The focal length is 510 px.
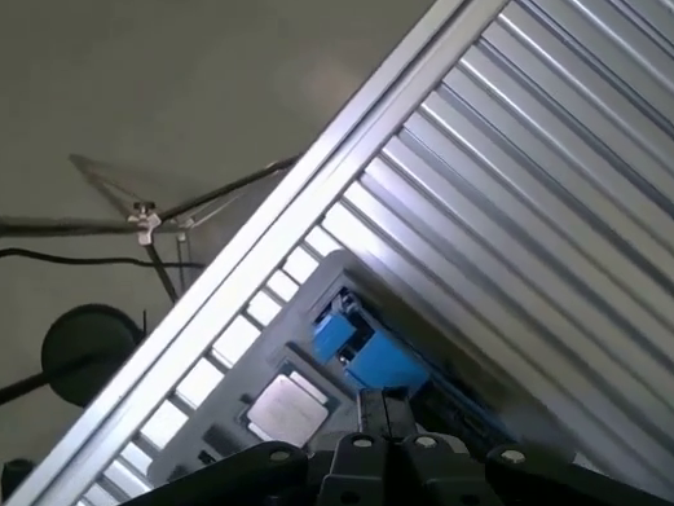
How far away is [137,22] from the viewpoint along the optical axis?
1.23m

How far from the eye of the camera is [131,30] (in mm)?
1228

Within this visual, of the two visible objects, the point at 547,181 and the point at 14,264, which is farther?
the point at 14,264

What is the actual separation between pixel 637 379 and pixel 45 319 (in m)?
1.22

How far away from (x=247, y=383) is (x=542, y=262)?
218 mm

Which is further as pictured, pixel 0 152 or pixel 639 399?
pixel 0 152

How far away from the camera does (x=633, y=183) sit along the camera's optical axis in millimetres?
350

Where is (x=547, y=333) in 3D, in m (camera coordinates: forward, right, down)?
(0.351, 0.145, 0.055)

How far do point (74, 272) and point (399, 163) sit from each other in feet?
3.49

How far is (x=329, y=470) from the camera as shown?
0.11 m

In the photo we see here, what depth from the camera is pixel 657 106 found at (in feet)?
1.15

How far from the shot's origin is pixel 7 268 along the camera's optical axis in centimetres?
120.0

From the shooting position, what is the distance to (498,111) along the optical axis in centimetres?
35.7

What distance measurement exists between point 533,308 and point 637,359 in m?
0.08

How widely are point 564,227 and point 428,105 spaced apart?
0.13m

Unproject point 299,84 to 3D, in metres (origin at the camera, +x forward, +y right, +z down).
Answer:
(1.187, -0.087, -0.390)

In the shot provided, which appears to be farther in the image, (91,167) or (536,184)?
(91,167)

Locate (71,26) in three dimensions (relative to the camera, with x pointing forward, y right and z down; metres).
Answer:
(1.241, -0.647, -0.553)

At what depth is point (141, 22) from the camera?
122.8 cm

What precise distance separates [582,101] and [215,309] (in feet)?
0.96

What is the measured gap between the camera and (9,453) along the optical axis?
1.16 m
